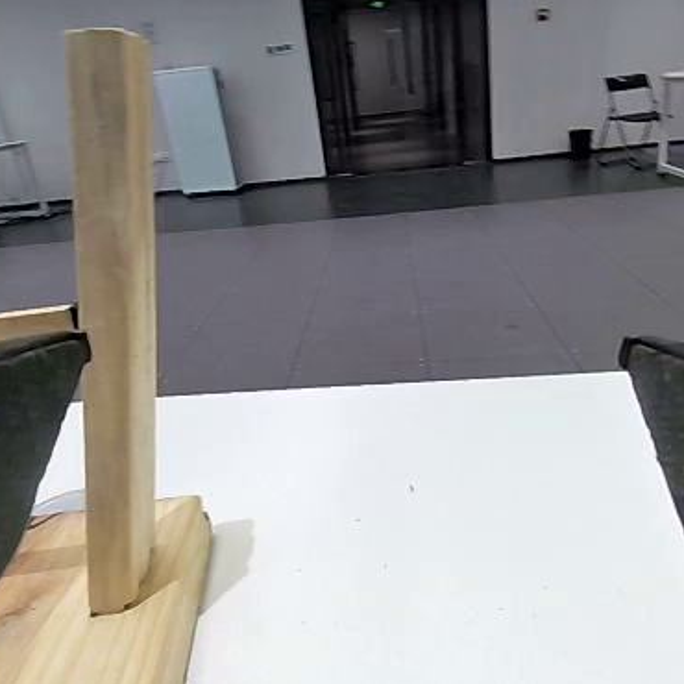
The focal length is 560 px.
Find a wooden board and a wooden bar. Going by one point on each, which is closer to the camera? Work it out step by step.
Wooden board: pixel (37, 660), depth ≈ 21.1 cm
Wooden bar: pixel (108, 58), depth ≈ 18.7 cm
Depths: 18.7 < 21.1
Closer to the camera: wooden bar
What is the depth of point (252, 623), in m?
0.238
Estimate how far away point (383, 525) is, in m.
0.283
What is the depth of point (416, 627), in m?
0.229
